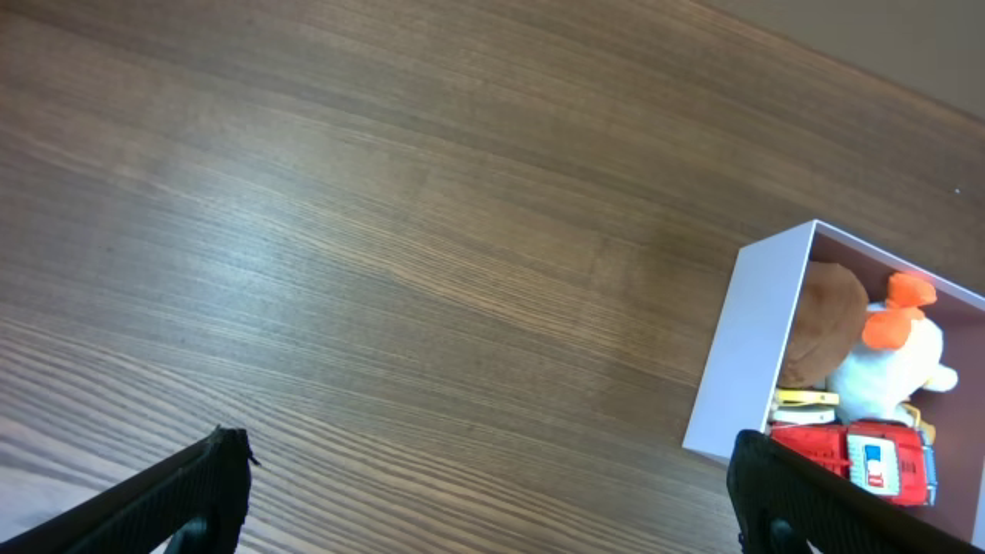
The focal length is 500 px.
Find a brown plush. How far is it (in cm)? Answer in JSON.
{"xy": [828, 320], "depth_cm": 36.3}
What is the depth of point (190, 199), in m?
0.40
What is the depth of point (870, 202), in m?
0.50
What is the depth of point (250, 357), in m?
0.38
